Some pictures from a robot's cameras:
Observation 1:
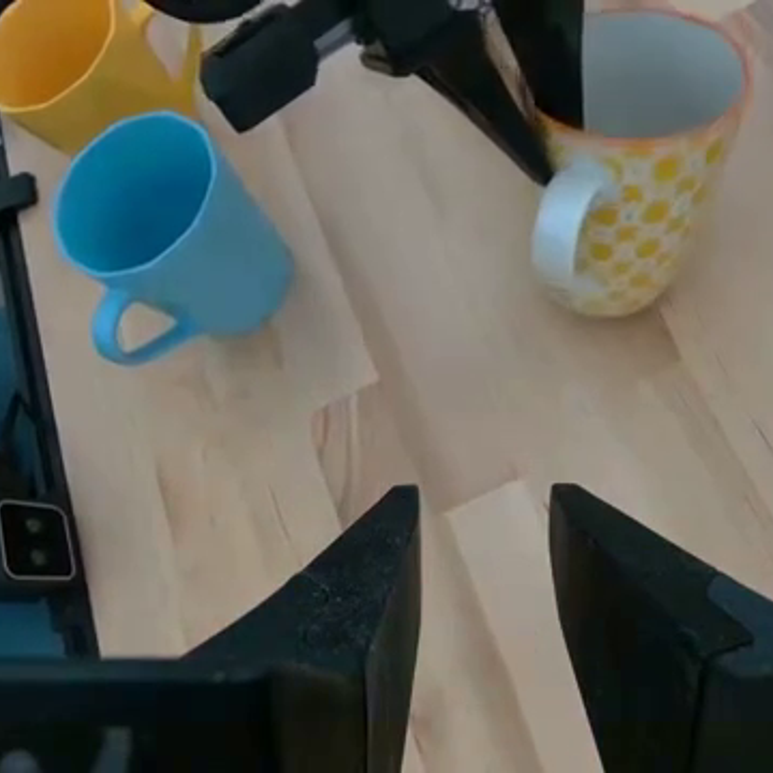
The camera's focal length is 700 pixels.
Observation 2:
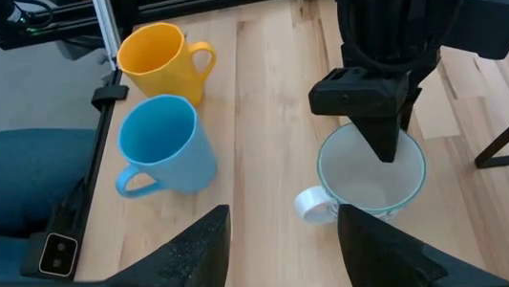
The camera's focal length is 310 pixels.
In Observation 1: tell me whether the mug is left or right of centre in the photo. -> Left.
